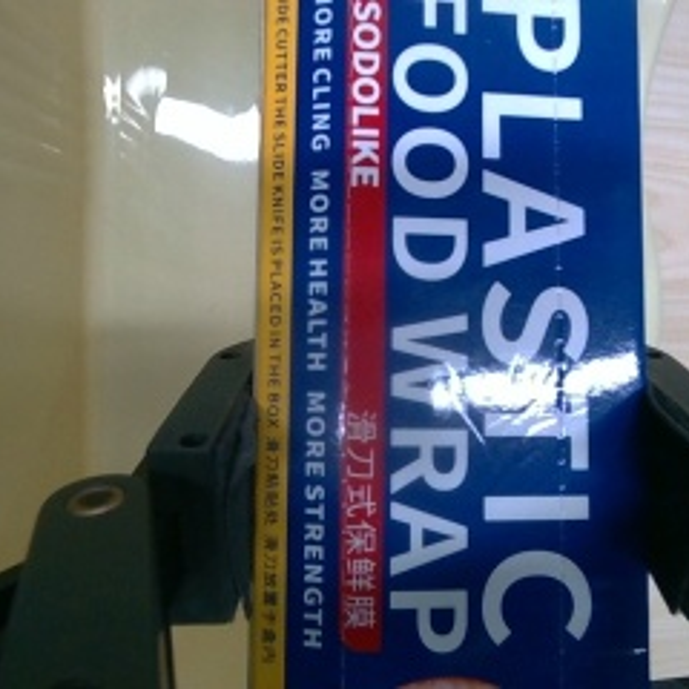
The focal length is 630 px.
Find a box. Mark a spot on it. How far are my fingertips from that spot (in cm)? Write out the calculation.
Where the fingertips would meet: at (426, 386), depth ~ 11.4 cm
Box: at (452, 575), depth ~ 8.0 cm
Ahead = object depth - fingertip depth = 8.0 - 11.4 = -3.4 cm
Right of the fingertips ~ 0.1 cm
Down from the fingertips ~ 2.2 cm
Straight-line distance = sqrt(ahead**2 + right**2 + down**2) = sqrt((-3.4)**2 + 0.1**2 + 2.2**2) = 4.1 cm
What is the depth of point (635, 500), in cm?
8.3
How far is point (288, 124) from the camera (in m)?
0.085
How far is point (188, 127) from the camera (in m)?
0.248
